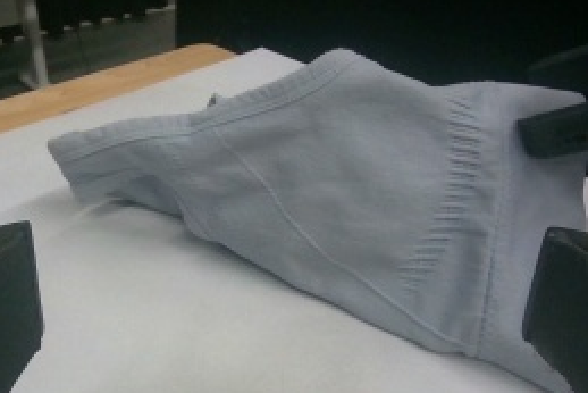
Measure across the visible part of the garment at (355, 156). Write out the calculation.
Actual size ≈ 13.3 cm
Endpoints: (304, 292), (388, 72)
Apparent size = √((388 − 304)² + (292 − 72)²) = 235 px
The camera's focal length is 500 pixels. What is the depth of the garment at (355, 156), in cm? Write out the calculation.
Distance from the camera = focal length × actual size ÷ apparent size = 500 × 13.3 ÷ 235 = 28.3 cm
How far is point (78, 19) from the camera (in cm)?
225.7
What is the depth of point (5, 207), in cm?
33.7
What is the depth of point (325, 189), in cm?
28.1
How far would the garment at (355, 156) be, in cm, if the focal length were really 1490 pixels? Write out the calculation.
Distance from the camera = focal length × actual size ÷ apparent size = 1490 × 13.3 ÷ 235 = 84.3 cm
